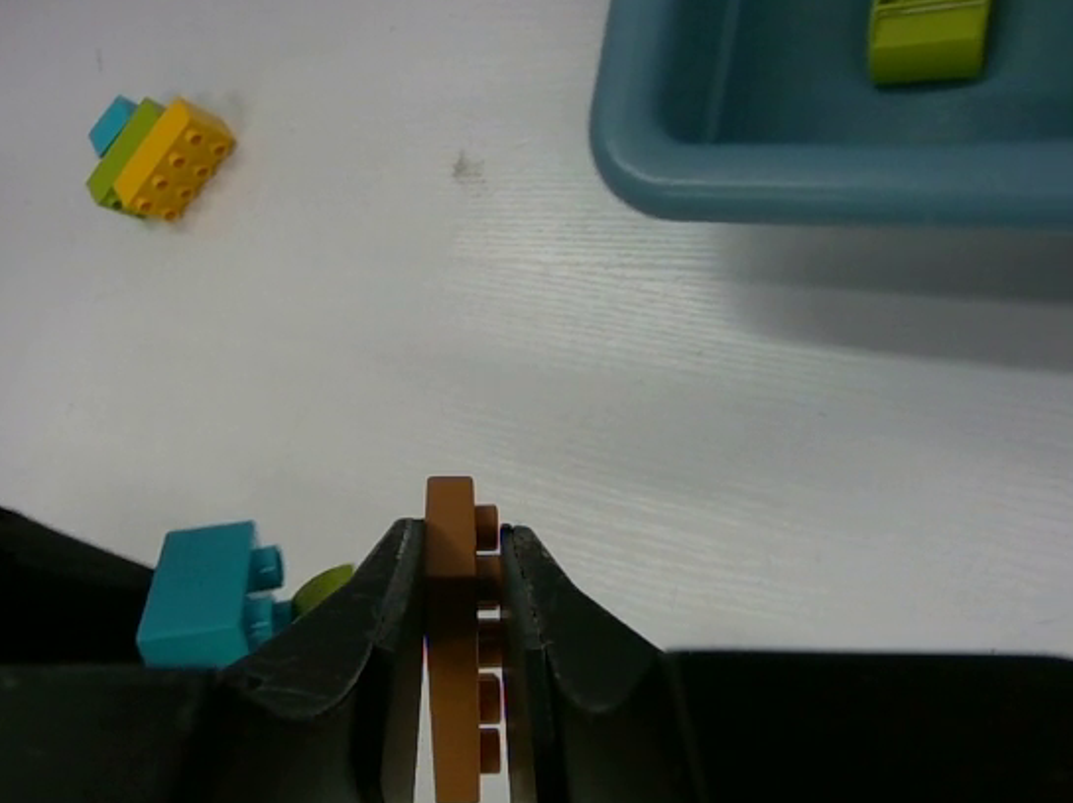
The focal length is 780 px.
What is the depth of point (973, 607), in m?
0.245
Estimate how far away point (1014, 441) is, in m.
0.242
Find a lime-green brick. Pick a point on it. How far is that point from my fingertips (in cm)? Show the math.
Where the fingertips would meet: at (462, 540), depth ≈ 14.9 cm
Lime-green brick: at (121, 150), depth ≈ 42.3 cm
Forward = object depth - fingertip depth = 42.3 - 14.9 = 27.4 cm
Right of the fingertips ≈ -18.7 cm
Down from the fingertips ≈ -17.5 cm
Straight-line distance = sqrt(forward^2 + right^2 + down^2) = sqrt(27.4^2 + (-18.7)^2 + (-17.5)^2) = 37.5 cm
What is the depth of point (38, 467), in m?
0.499
